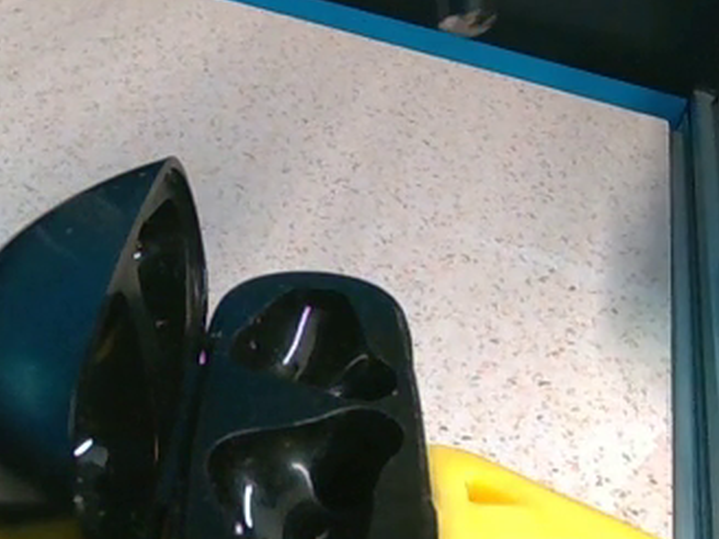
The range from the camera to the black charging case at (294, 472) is 7.4cm.
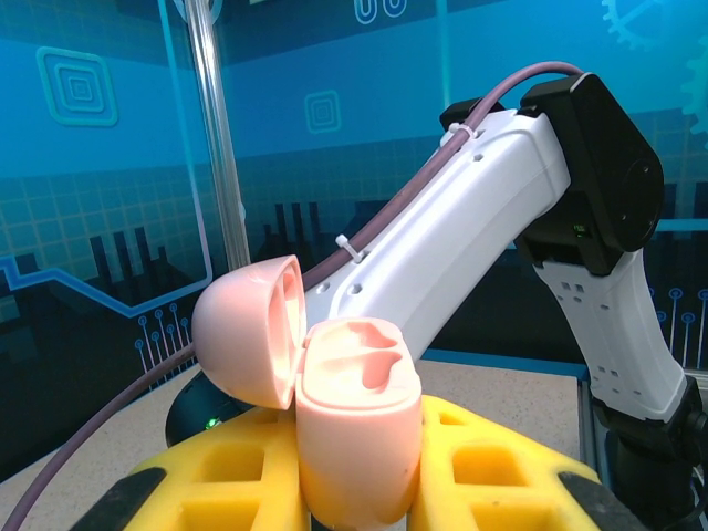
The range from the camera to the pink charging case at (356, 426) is 5.9cm.
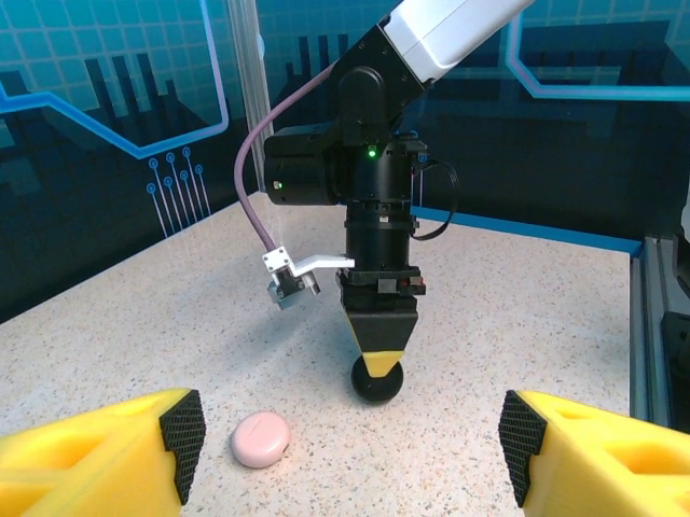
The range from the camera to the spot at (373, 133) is 31.3cm.
